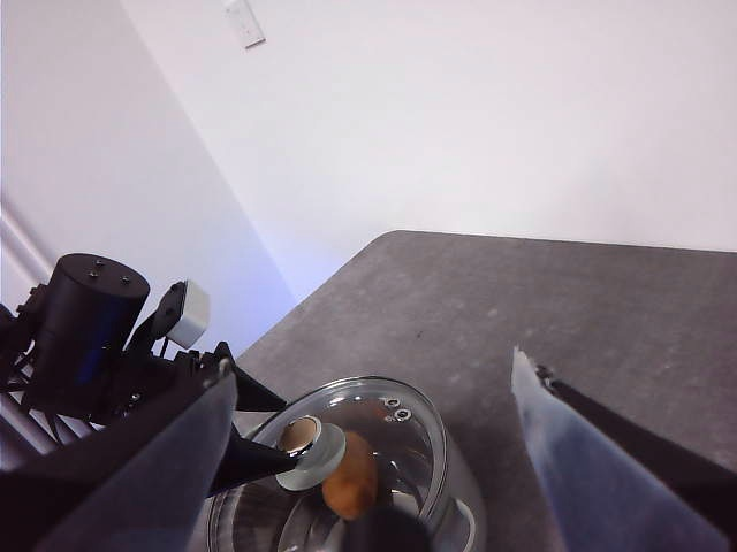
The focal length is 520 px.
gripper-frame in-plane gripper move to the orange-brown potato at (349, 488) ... left: 3 cm, then down: 30 cm
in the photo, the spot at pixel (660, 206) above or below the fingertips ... above
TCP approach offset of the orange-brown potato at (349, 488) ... 28 cm
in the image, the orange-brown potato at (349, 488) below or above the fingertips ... below
